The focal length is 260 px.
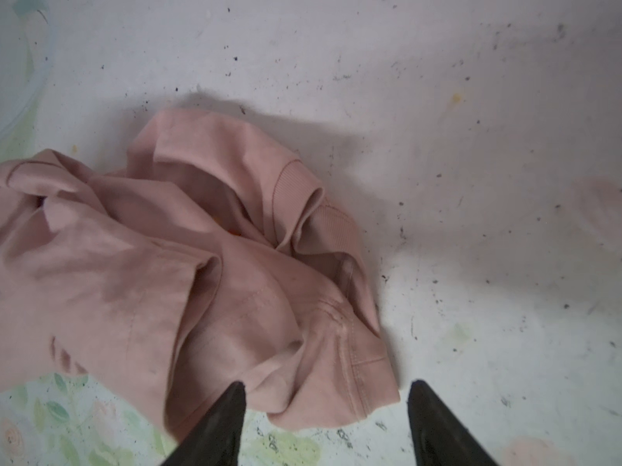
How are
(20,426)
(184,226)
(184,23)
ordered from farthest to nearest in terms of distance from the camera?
(20,426) > (184,23) > (184,226)

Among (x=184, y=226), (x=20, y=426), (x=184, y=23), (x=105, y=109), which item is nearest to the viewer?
(x=184, y=226)

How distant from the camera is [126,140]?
220mm

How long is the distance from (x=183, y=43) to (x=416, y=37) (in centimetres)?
15.7

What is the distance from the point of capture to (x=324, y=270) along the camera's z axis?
15.3cm

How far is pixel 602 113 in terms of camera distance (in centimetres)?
10.9

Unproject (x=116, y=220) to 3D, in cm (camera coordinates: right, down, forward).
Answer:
(-10.1, -0.6, 14.5)

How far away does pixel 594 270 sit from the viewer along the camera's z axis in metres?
0.112

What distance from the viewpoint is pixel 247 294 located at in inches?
4.77

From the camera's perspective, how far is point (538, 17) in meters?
0.117

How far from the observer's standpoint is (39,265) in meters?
0.130

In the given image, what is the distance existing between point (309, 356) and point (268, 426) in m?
0.086

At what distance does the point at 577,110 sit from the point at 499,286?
83 mm

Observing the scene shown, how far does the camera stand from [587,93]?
11.1 centimetres

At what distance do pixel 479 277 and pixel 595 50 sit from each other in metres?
0.106

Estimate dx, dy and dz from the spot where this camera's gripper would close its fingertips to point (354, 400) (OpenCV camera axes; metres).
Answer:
(0.019, 0.031, 0.045)

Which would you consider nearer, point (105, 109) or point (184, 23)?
point (184, 23)

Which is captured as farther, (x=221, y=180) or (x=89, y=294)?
(x=221, y=180)

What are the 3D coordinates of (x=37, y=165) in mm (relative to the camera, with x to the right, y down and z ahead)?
(-143, -33, 149)

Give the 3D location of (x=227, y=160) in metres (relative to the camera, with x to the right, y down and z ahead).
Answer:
(-0.045, -0.036, 0.148)

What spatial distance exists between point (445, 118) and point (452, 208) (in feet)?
0.144

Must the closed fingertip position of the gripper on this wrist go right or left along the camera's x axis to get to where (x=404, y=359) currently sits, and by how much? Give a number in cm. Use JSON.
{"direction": "right", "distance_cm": 4.9}

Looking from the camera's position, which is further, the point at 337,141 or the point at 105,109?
the point at 105,109

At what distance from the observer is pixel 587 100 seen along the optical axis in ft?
0.365

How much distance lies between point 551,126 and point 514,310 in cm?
8.4

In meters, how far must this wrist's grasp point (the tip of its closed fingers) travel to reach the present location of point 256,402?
0.064

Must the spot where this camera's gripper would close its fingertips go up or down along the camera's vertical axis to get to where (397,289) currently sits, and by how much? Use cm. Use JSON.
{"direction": "up", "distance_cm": 2.4}
